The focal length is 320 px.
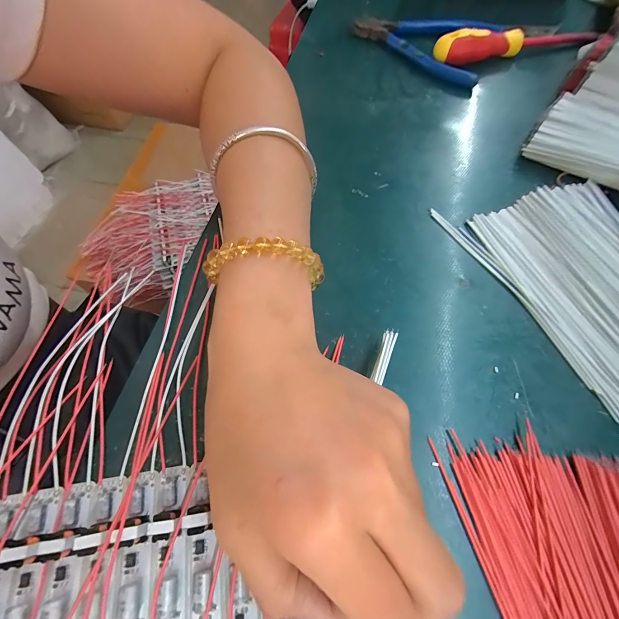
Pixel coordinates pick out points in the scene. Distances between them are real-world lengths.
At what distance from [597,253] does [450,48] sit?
208 mm

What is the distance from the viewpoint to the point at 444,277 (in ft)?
0.656

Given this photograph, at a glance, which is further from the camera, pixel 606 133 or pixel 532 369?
pixel 606 133

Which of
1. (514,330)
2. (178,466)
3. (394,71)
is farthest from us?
(394,71)

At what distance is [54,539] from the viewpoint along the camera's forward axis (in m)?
0.134

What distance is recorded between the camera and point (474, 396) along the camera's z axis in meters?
0.171

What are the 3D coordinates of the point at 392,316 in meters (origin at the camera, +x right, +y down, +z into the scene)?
(0.051, 0.004, 0.192)

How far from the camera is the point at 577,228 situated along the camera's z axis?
0.650 feet

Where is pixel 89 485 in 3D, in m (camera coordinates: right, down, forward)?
(-0.107, 0.086, 0.154)

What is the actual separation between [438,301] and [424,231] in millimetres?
55

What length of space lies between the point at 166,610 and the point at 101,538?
3.9 cm

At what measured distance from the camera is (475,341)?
0.182 m

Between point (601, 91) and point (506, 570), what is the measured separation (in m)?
0.290

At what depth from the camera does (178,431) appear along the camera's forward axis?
16.5cm

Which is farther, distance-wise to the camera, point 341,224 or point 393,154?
point 393,154

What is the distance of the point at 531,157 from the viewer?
0.233 metres

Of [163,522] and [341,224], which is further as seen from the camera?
[341,224]

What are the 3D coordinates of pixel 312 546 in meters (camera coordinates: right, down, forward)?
(0.001, 0.063, 0.085)

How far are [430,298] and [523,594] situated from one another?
5.54 inches

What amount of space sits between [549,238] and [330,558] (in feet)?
0.705

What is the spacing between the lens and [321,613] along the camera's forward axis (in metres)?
0.113

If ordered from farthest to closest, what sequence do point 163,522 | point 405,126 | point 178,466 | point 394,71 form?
point 394,71 > point 405,126 > point 178,466 > point 163,522

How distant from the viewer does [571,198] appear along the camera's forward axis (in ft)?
0.688
